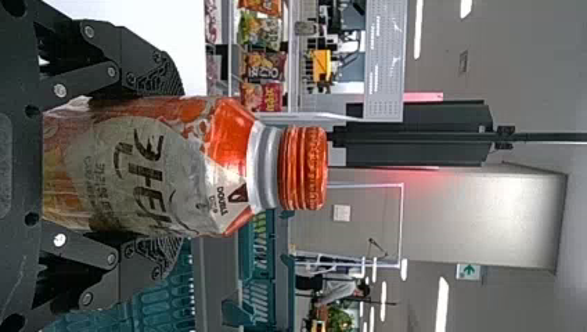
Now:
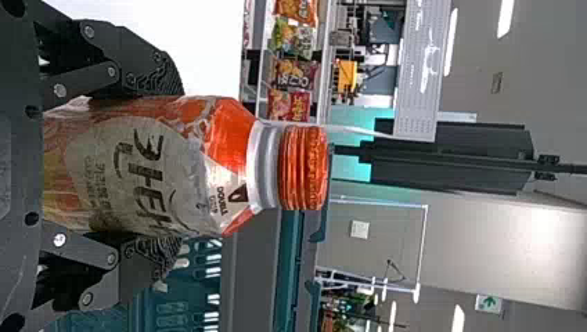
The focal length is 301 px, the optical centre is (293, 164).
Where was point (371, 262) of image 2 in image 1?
[354, 242]
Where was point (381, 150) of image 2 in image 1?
[353, 133]
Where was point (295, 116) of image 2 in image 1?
[268, 107]
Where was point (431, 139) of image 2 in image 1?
[399, 119]
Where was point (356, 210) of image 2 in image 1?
[336, 195]
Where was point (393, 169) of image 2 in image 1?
[367, 151]
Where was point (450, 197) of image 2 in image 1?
[422, 173]
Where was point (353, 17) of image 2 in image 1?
[323, 5]
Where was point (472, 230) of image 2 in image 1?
[447, 203]
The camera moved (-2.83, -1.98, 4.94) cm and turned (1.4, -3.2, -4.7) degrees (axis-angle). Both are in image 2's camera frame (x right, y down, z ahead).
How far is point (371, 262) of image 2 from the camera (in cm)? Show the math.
In image 1: (354, 242)
Lens distortion: small
Without the rotation = (354, 242) rotated by (-1.4, 3.2, 4.7) degrees = (365, 256)
Parallax in x = 365 - 371 = -6 px, too small to triangulate
Depth ~ 226.8 cm
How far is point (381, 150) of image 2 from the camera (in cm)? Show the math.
In image 1: (353, 133)
Lens distortion: small
Without the rotation = (353, 133) rotated by (-1.4, 3.2, 4.7) degrees = (373, 146)
Parallax in x = 373 - 381 = -8 px, too small to triangulate
Depth ~ 144.6 cm
